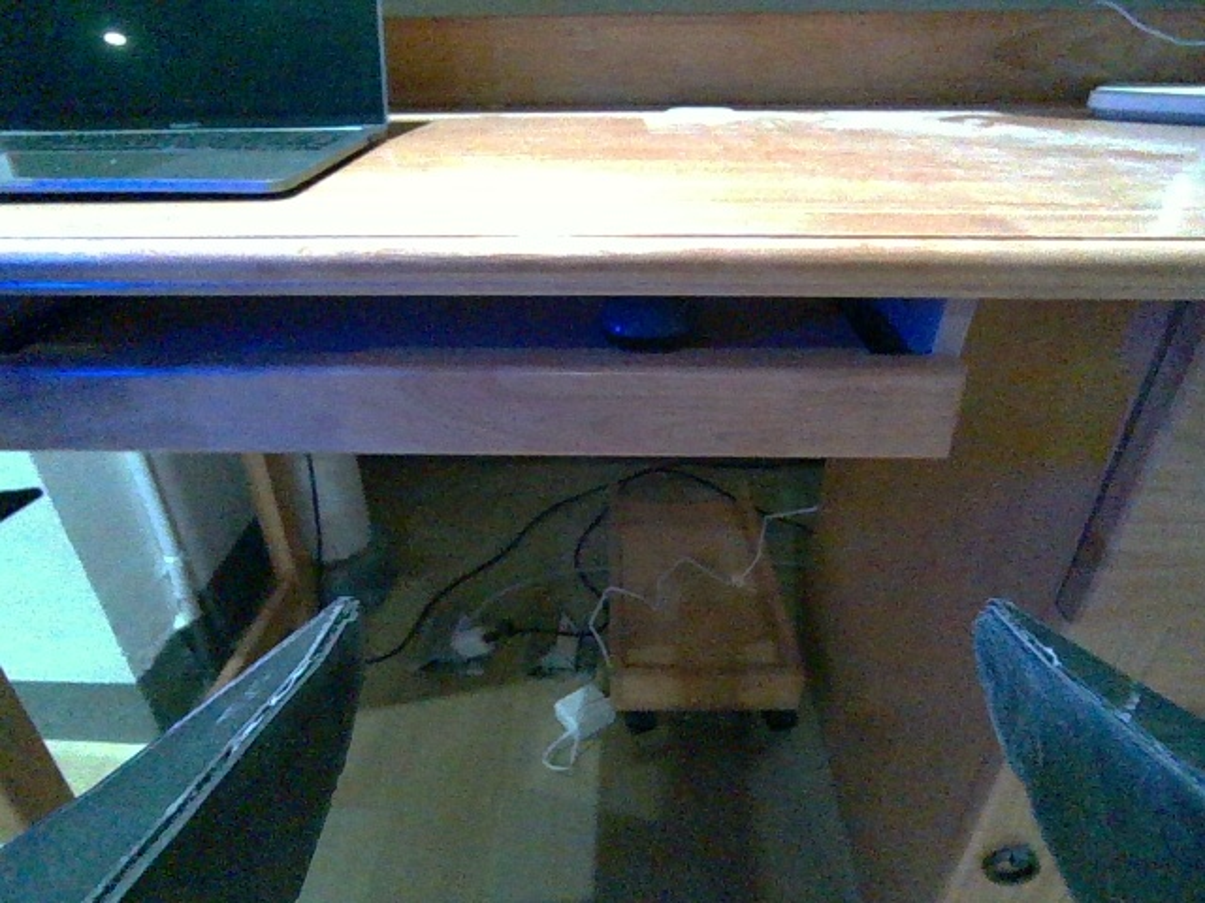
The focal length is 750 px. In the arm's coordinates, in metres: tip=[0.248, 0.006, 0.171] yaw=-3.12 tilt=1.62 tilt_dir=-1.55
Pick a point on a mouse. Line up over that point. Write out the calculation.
Mouse: pixel (644, 320)
Going straight down, the gripper lands at: (660, 765)
Gap right in the image: about 0.010 m (as if seen from straight overhead; perspective puts the point's pixel left of the landing spot)
Gap up in the image: about 0.276 m
Image right, in the arm's axes = (cos(yaw), sin(yaw)) = (cos(-3.12), sin(-3.12)) = (-1.000, -0.022)
Image up, in the arm's axes = (-sin(yaw), cos(yaw)) = (0.022, -1.000)
Move = gap right * image right + gap up * image up = 0.010 * (-1.000, -0.022) + 0.276 * (0.022, -1.000) = (-0.004, -0.276) m
New position = tip + move = (0.248, 0.006) + (-0.004, -0.276) = (0.244, -0.270) m
Length of the move = sqrt((-0.004)^2 + (-0.276)^2) = 0.276 m
Lined up before the move (within 0.02 m)? 0.276 >= 0.02, so no
